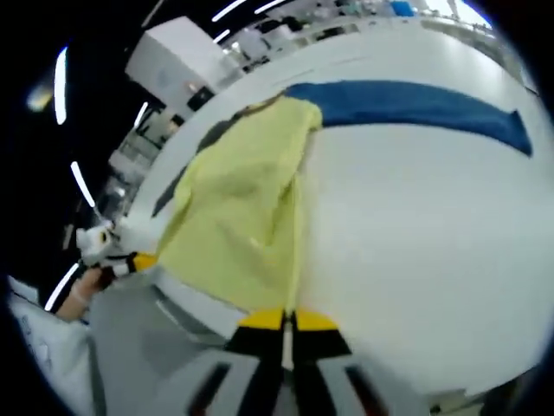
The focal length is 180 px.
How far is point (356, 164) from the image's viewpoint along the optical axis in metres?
0.157

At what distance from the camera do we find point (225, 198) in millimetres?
234

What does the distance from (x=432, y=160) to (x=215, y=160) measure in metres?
0.340

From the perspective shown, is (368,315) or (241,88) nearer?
(368,315)

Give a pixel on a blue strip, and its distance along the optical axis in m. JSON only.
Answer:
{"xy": [415, 104], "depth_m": 0.141}

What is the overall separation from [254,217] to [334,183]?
0.084 metres

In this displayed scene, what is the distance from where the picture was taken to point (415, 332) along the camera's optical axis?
77mm

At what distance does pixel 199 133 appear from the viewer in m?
0.600

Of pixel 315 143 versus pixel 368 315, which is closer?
pixel 368 315

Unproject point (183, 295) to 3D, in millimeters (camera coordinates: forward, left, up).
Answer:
(216, 146, -103)

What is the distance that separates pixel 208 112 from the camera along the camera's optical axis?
2.566ft

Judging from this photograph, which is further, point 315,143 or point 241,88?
point 241,88

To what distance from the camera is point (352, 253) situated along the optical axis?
12.6 cm

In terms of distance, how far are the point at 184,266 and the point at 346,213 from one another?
9.17 inches

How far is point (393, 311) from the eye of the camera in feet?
0.303

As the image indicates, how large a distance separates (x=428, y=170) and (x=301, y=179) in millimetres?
126

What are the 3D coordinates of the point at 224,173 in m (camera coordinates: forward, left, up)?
(0.257, 0.092, 0.076)

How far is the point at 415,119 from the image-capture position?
13.5 centimetres
